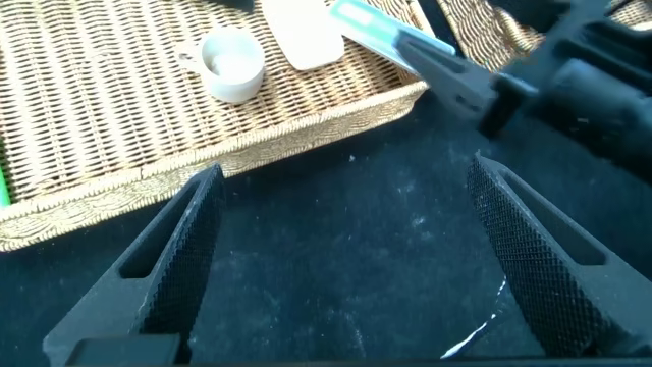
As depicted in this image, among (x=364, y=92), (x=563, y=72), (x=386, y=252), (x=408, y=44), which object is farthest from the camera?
(x=364, y=92)

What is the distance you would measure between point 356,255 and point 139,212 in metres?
0.188

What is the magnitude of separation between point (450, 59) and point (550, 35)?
5.4cm

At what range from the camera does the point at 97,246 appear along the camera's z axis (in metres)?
0.256

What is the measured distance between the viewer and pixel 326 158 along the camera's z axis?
0.318 meters

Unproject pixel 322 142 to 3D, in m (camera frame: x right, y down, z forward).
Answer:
(0.003, -0.038, 0.313)

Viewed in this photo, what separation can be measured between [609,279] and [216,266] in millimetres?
252

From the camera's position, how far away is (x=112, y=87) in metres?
0.281

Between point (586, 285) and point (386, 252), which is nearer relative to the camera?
point (586, 285)

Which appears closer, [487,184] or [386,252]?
[487,184]

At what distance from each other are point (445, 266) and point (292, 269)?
146mm

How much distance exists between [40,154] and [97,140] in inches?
1.60

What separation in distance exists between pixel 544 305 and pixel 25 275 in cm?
31.8

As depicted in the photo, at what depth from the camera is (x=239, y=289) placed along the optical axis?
0.268 metres

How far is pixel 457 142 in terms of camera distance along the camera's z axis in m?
0.357

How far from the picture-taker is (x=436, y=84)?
20.9 centimetres

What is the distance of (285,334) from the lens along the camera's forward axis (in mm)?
266

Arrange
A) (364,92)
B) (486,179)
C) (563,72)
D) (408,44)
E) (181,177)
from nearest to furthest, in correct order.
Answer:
1. (486,179)
2. (563,72)
3. (408,44)
4. (181,177)
5. (364,92)

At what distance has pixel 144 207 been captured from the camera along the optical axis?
0.271 metres

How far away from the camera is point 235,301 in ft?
0.869

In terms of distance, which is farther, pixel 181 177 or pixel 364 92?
pixel 364 92

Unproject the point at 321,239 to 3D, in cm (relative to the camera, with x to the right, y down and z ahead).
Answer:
(0.2, 5.1, 29.4)

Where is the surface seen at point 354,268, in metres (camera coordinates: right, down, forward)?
(0.031, 0.077, 0.293)
